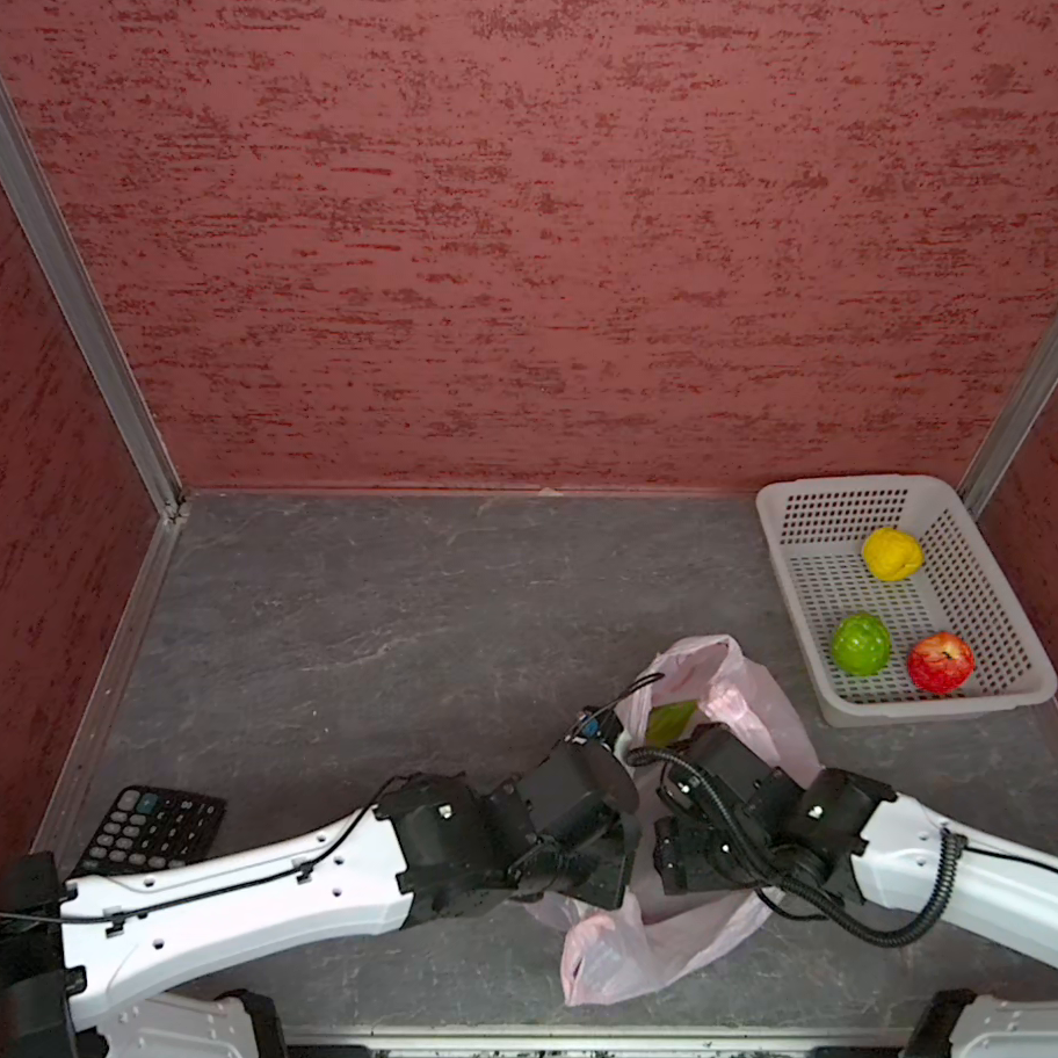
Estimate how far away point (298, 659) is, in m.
1.06
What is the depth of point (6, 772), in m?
0.90
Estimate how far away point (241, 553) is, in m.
1.18
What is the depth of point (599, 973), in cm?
66.6
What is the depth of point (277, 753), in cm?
97.4
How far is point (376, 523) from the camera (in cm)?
121.3
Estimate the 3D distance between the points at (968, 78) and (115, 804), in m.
1.16
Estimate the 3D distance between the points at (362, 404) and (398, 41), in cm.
45.5
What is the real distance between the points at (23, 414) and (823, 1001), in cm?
103.6
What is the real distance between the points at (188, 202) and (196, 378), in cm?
25.1
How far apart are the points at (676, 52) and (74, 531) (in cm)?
86.4
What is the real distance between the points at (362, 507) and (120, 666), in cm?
38.6
